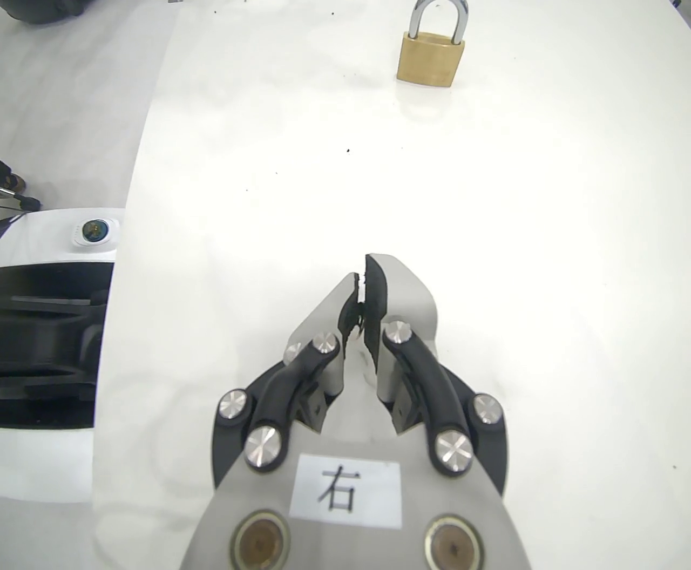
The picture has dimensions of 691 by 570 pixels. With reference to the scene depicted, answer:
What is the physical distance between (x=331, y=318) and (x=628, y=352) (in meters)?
0.18

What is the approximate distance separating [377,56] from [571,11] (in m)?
0.21

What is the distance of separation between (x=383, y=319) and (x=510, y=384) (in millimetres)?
94

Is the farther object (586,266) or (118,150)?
(118,150)

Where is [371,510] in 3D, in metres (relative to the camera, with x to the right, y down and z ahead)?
(0.005, 0.046, 0.046)

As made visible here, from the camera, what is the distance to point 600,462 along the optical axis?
0.12m

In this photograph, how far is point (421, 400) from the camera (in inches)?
2.69

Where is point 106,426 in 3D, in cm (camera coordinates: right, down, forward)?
(-13.8, 9.0, 13.4)

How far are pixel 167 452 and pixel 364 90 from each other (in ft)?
0.88

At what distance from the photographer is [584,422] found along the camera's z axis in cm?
12.8

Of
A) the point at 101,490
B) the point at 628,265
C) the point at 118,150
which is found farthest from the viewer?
the point at 118,150

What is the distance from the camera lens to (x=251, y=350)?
0.471ft

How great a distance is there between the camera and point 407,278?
0.10 meters

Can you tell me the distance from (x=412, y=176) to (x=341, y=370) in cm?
13.6

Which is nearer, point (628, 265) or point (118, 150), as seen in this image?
point (628, 265)

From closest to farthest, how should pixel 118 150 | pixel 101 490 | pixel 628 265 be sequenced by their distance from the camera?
pixel 101 490 < pixel 628 265 < pixel 118 150

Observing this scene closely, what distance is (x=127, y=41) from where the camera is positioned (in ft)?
3.90

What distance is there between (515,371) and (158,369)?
0.653ft

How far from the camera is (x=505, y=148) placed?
0.18 m

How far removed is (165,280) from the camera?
157 mm

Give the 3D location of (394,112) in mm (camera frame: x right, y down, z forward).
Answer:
(35, -115, 186)

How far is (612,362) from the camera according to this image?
0.14 meters
